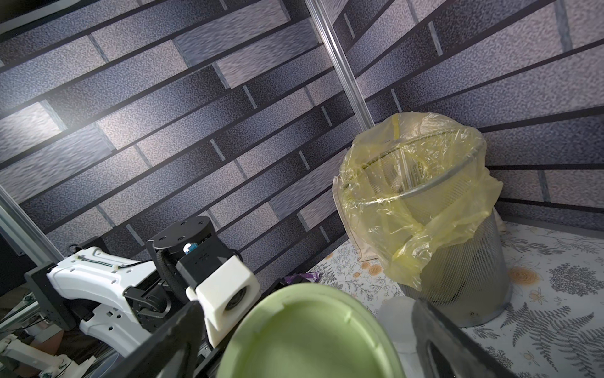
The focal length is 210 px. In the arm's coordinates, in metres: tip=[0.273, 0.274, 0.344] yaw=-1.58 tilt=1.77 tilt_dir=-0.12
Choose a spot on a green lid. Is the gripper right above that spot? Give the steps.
Green lid: pixel (317, 336)
Going straight down, the gripper lands at: (326, 345)
Error right in the picture ≈ -0.002 m
Error up in the picture ≈ 0.003 m
Picture right, in the arm's axes = (cos(yaw), sin(yaw)) = (cos(-1.58), sin(-1.58)) = (-0.009, -1.000)
Picture up, in the arm's axes = (-sin(yaw), cos(yaw)) = (1.000, -0.009)
Move = error right · picture right + error up · picture up = -0.002 · (-0.009, -1.000) + 0.003 · (1.000, -0.009) = (0.003, 0.002) m
New position = tip + move = (0.273, 0.274) + (0.003, 0.002) = (0.276, 0.276) m
Length of the move = √(0.003² + 0.002²) = 0.004 m
Lined up (within 0.02 m)? 0.004 < 0.02, so yes
